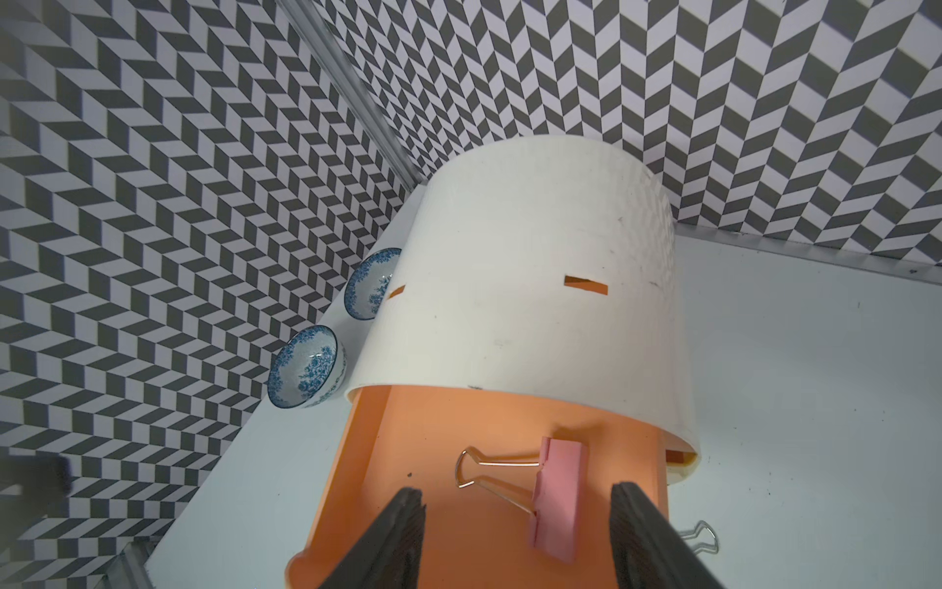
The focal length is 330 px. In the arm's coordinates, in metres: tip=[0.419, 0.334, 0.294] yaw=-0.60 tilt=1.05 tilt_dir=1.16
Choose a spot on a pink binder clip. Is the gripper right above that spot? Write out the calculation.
Pink binder clip: at (551, 508)
Where the gripper would land: (552, 509)
Gap right in the image ≈ -0.001 m
Gap up in the image ≈ 0.001 m
Image right, in the arm's axes = (cos(yaw), sin(yaw)) = (cos(-0.60), sin(-0.60)) = (0.825, -0.565)
Image up, in the arm's axes = (-sin(yaw), cos(yaw)) = (0.565, 0.825)
Move = gap right × image right + gap up × image up = -0.001 × (0.825, -0.565) + 0.001 × (0.565, 0.825) = (0.000, 0.001) m
New position = tip + move = (0.419, 0.334) + (0.000, 0.001) = (0.419, 0.335) m
Distance to move = √(0.000² + 0.001²) = 0.001 m
Lined up (within 0.02 m)? 0.001 < 0.02, so yes
